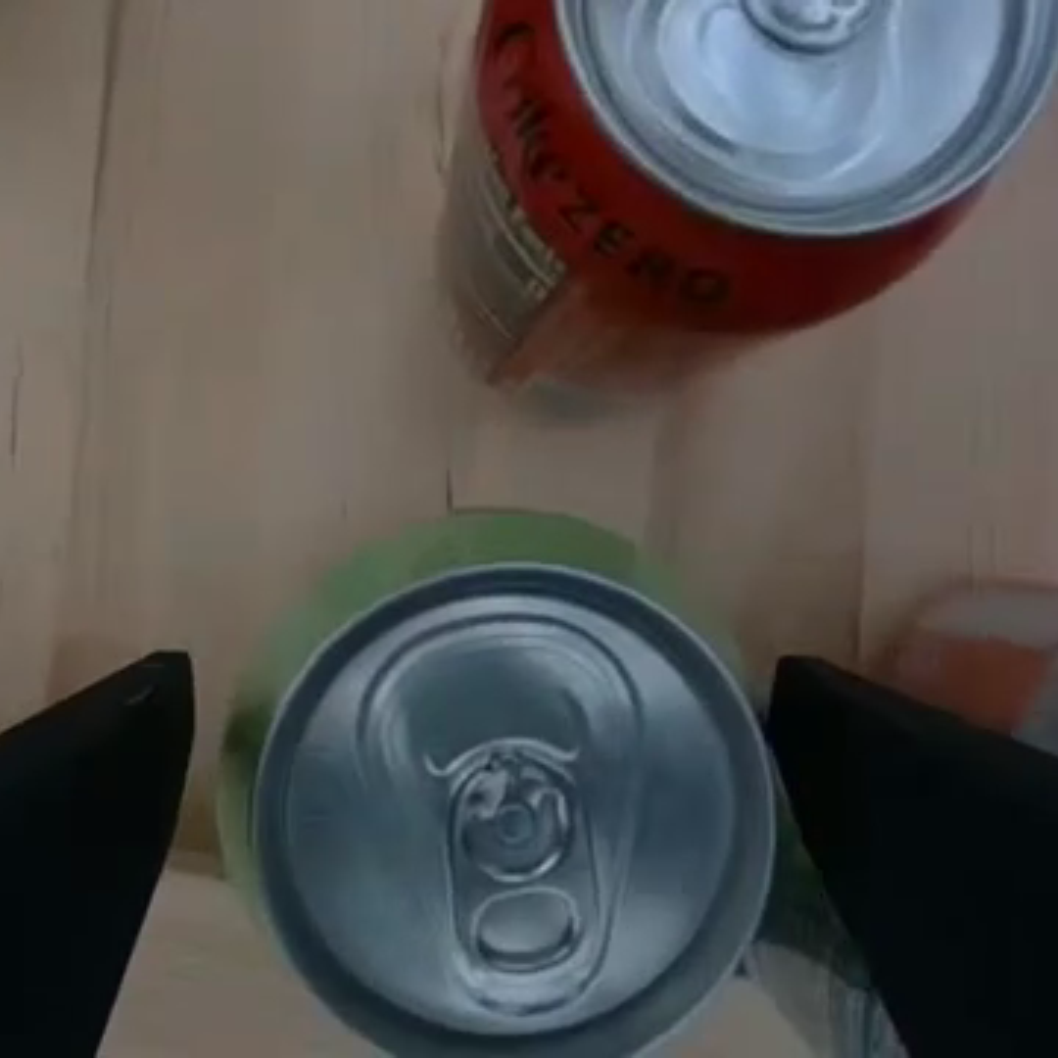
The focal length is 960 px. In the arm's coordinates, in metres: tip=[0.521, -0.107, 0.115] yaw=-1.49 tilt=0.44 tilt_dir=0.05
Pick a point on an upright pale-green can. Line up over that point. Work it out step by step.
Upright pale-green can: pixel (506, 809)
Where the gripper would land: (495, 704)
Error right in the image ~ 0.000 m
Error up in the image ~ -0.011 m
Image right, in the arm's axes = (cos(yaw), sin(yaw)) = (cos(-1.49), sin(-1.49)) = (0.081, -0.997)
Image up, in the arm's axes = (-sin(yaw), cos(yaw)) = (0.997, 0.081)
Move = error right * image right + error up * image up = 0.000 * (0.081, -0.997) + (-0.011) * (0.997, 0.081) = (-0.011, -0.001) m
Target = tip + move = (0.521, -0.107) + (-0.011, -0.001) = (0.510, -0.108) m
Length of the move = sqrt((-0.011)**2 + (-0.001)**2) = 0.011 m
Already lined up (within 0.02 m)? 0.011 < 0.02, so yes
